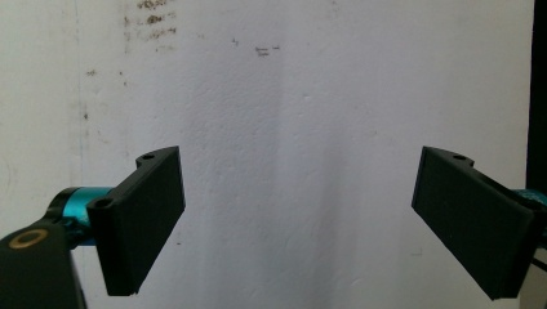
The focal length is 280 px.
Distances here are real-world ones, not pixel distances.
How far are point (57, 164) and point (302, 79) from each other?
0.188m

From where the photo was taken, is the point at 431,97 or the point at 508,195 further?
the point at 431,97

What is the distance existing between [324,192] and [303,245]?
3.7cm

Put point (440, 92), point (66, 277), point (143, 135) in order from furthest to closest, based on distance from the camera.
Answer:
point (143, 135) → point (440, 92) → point (66, 277)

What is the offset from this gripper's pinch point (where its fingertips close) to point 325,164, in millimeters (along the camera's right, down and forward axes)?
(24, 0, 68)

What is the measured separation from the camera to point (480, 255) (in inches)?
2.94

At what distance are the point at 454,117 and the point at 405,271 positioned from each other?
100 millimetres

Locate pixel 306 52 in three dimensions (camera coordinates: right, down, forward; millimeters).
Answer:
(22, -66, 180)

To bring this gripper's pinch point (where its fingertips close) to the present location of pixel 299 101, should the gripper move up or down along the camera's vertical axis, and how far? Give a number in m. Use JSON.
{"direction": "up", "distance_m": 0.041}

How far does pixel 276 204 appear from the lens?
0.184m

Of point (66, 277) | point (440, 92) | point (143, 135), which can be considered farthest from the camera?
point (143, 135)

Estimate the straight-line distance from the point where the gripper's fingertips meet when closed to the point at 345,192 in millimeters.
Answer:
78

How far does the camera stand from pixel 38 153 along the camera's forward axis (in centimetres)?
20.6

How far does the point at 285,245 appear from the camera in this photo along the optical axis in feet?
0.604

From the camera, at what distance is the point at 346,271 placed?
180 mm

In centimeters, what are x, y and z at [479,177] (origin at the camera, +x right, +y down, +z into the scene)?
(5.8, 0.7, 7.8)

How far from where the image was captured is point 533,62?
0.165 metres

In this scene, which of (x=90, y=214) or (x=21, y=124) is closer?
(x=90, y=214)

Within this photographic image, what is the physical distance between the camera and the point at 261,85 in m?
0.184

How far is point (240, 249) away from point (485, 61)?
19.4 cm

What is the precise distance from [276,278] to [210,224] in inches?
2.24

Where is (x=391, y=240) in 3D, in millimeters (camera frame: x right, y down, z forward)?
(76, 55, 176)

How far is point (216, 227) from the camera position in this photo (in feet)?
0.620

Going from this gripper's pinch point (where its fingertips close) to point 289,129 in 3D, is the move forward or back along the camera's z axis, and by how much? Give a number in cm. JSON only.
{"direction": "forward", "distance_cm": 7.0}

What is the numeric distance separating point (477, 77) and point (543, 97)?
0.124ft

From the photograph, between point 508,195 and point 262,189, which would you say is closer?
point 508,195

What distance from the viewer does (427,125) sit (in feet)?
0.565
